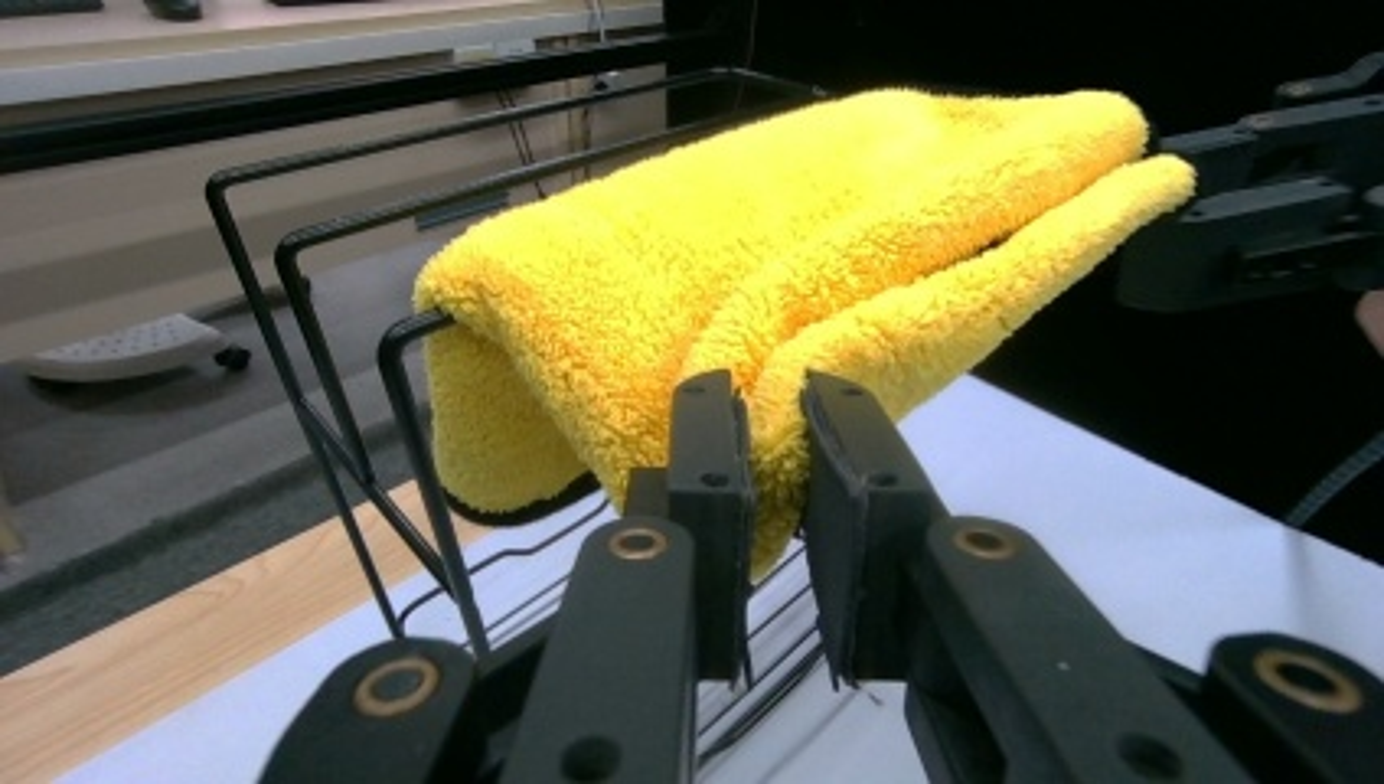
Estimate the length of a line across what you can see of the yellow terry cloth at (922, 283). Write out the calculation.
Real size: about 16.7 cm
Edges: (437, 466), (1192, 183)
Apparent size = sqrt((1192 - 437)^2 + (466 - 183)^2) = 806 px
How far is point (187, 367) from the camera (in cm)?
160.9
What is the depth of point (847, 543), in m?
0.077
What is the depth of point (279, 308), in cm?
181.4
